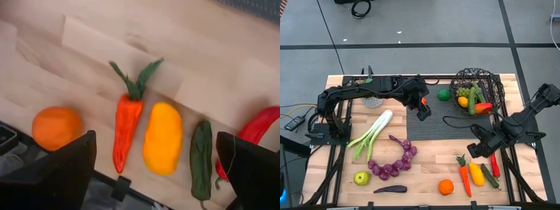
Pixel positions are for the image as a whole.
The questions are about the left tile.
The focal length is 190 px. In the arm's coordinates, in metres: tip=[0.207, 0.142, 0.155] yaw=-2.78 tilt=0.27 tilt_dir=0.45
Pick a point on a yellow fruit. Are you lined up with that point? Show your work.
Yellow fruit: pixel (161, 137)
Going straight down, the gripper lands at: (182, 75)
Error right in the image: about -0.018 m
Error up in the image: about -0.072 m
Image right, in the arm's axes = (cos(yaw), sin(yaw)) = (cos(-2.78), sin(-2.78)) = (-0.935, -0.354)
Image up, in the arm's axes = (-sin(yaw), cos(yaw)) = (0.354, -0.935)
Move = error right * image right + error up * image up = -0.018 * (-0.935, -0.354) + (-0.072) * (0.354, -0.935) = (-0.009, 0.074) m
Goal = tip + move = (0.207, 0.142) + (-0.009, 0.074) = (0.198, 0.216) m
Length of the move = sqrt((-0.009)^2 + 0.074^2) = 0.075 m
Lined up (within 0.02 m)? 0.075 >= 0.02, so no
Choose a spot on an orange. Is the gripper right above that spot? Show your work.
Orange: pixel (56, 126)
Going straight down, the gripper lands at: (182, 75)
Error right in the image: about -0.168 m
Error up in the image: about -0.071 m
Image right, in the arm's axes = (cos(yaw), sin(yaw)) = (cos(-2.78), sin(-2.78)) = (-0.935, -0.354)
Image up, in the arm's axes = (-sin(yaw), cos(yaw)) = (0.354, -0.935)
Move = error right * image right + error up * image up = -0.168 * (-0.935, -0.354) + (-0.071) * (0.354, -0.935) = (0.132, 0.126) m
Goal = tip + move = (0.207, 0.142) + (0.132, 0.126) = (0.339, 0.268) m
Length of the move = sqrt(0.132^2 + 0.126^2) = 0.182 m
Lined up (within 0.02 m)? 0.182 >= 0.02, so no
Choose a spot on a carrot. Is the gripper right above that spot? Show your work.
Carrot: pixel (126, 122)
Going straight down, the gripper lands at: (182, 75)
Error right in the image: about -0.071 m
Error up in the image: about -0.064 m
Image right, in the arm's axes = (cos(yaw), sin(yaw)) = (cos(-2.78), sin(-2.78)) = (-0.935, -0.354)
Image up, in the arm's axes = (-sin(yaw), cos(yaw)) = (0.354, -0.935)
Move = error right * image right + error up * image up = -0.071 * (-0.935, -0.354) + (-0.064) * (0.354, -0.935) = (0.044, 0.085) m
Goal = tip + move = (0.207, 0.142) + (0.044, 0.085) = (0.251, 0.227) m
Length of the move = sqrt(0.044^2 + 0.085^2) = 0.096 m
Lined up (within 0.02 m)? 0.096 >= 0.02, so no
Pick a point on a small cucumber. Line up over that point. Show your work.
Small cucumber: pixel (201, 157)
Going straight down, the gripper lands at: (182, 75)
Error right in the image: about 0.038 m
Error up in the image: about -0.113 m
Image right, in the arm's axes = (cos(yaw), sin(yaw)) = (cos(-2.78), sin(-2.78)) = (-0.935, -0.354)
Image up, in the arm's axes = (-sin(yaw), cos(yaw)) = (0.354, -0.935)
Move = error right * image right + error up * image up = 0.038 * (-0.935, -0.354) + (-0.113) * (0.354, -0.935) = (-0.076, 0.092) m
Goal = tip + move = (0.207, 0.142) + (-0.076, 0.092) = (0.131, 0.234) m
Length of the move = sqrt((-0.076)^2 + 0.092^2) = 0.119 m
Already lined up (within 0.02 m)? 0.119 >= 0.02, so no
